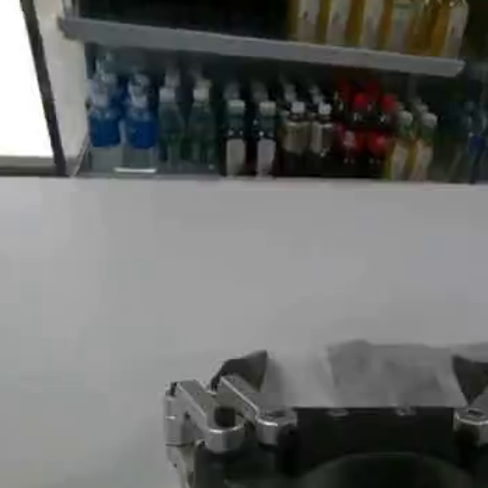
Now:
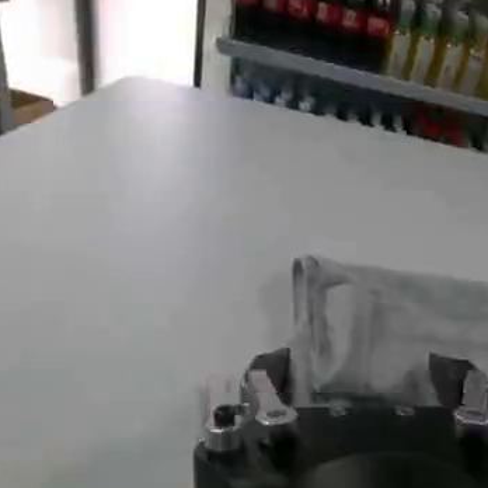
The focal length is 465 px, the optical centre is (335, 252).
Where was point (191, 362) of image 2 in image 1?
out of view
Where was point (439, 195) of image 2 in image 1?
out of view
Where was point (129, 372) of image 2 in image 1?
out of view
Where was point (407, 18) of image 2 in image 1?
out of view
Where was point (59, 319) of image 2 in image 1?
out of view
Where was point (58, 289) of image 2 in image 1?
out of view
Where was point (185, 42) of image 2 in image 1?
[8, 16]
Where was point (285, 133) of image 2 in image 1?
[265, 258]
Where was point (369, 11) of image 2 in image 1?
out of view
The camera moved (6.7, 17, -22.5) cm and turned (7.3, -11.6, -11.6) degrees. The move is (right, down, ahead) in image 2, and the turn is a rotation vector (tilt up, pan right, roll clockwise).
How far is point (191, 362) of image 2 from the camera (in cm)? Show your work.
Same point in image 1: out of view, so can't triangulate
Depth ≈ 21.8 cm
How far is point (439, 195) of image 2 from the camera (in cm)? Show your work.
Same point in image 1: out of view, so can't triangulate
Depth ≈ 46.0 cm
